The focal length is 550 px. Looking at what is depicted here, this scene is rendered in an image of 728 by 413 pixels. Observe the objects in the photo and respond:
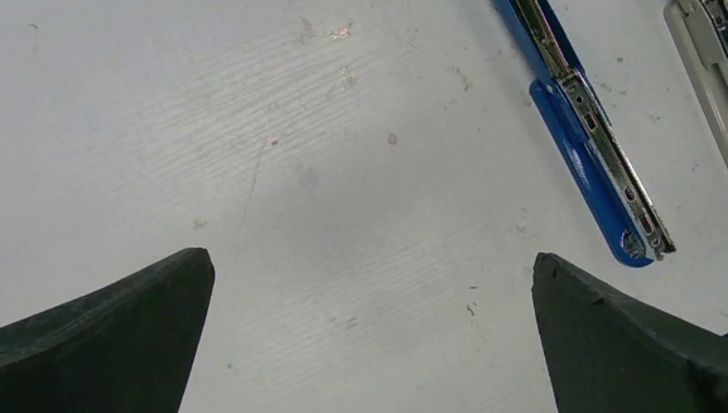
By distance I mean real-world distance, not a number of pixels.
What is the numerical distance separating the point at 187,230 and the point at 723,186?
0.378 m

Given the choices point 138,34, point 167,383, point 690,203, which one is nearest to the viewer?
point 167,383

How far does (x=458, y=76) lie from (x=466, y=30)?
30 millimetres

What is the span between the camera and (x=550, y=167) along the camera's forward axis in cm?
37.2

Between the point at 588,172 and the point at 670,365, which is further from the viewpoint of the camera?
the point at 588,172

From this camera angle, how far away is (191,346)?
136mm

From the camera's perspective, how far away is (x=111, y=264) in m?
0.359

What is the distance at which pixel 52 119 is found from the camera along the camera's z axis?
1.130ft

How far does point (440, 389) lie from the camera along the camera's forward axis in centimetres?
38.7

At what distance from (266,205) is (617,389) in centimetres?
29.2

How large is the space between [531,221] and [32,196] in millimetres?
327

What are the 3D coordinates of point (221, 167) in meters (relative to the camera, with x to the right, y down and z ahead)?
(-0.091, -0.025, 0.356)

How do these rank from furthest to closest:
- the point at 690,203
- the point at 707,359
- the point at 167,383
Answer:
1. the point at 690,203
2. the point at 167,383
3. the point at 707,359

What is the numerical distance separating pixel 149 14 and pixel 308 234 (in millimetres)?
169

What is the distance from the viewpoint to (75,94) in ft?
1.127

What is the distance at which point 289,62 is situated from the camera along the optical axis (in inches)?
13.80

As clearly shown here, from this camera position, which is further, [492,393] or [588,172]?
[492,393]

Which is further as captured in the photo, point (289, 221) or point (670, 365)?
point (289, 221)

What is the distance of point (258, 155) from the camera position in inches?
14.04

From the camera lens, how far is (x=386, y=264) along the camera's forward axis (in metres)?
0.372

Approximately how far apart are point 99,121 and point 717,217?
43.1cm

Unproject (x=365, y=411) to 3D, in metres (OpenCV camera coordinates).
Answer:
(0.001, 0.144, 0.385)

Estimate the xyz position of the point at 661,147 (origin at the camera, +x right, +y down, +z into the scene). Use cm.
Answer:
(21.2, -4.2, 37.6)
